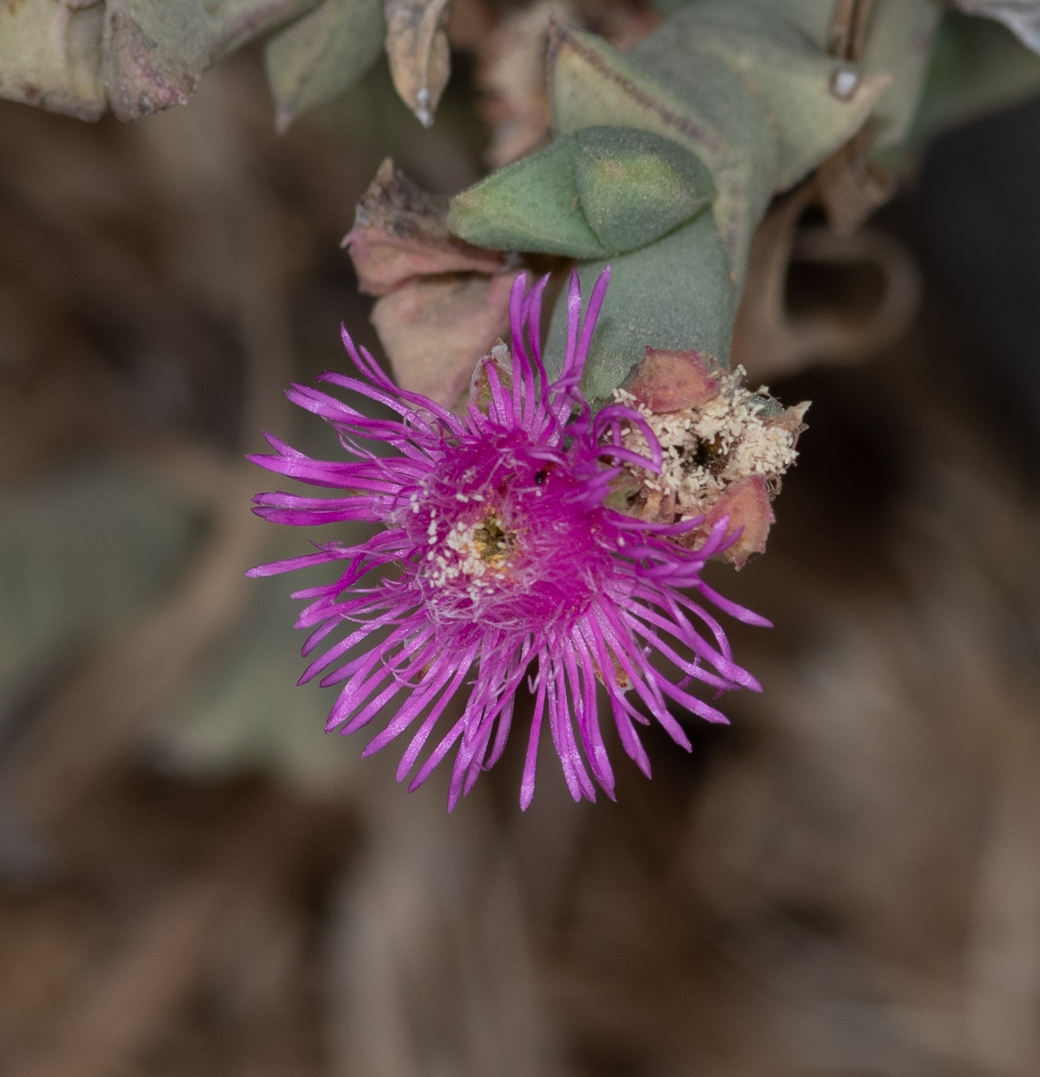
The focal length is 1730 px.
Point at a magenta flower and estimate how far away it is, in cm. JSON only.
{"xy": [500, 568], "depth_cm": 6.0}
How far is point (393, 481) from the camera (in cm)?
6.1
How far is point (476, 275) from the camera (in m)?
0.06
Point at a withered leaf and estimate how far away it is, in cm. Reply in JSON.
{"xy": [407, 237], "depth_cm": 6.2}
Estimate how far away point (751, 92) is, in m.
0.06
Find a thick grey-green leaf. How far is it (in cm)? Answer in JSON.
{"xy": [673, 115], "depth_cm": 6.0}
